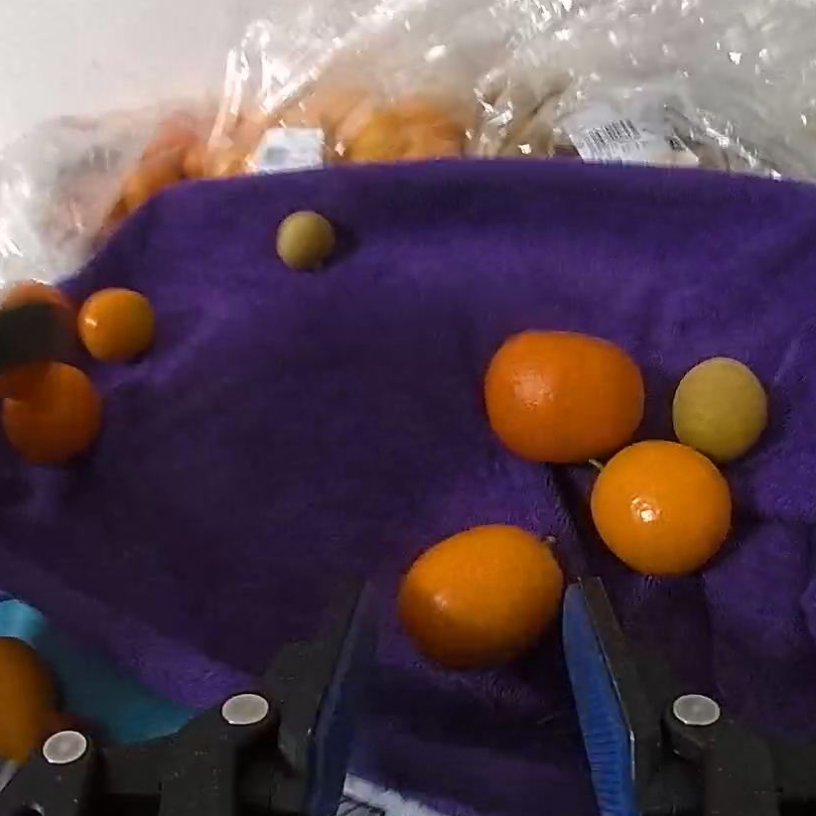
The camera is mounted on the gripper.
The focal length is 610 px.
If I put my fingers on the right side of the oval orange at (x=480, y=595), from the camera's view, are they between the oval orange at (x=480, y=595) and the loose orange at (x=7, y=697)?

No

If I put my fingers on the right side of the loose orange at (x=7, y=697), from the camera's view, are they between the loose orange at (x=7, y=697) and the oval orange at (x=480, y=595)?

Yes

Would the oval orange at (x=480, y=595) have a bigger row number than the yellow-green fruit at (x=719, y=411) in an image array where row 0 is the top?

Yes

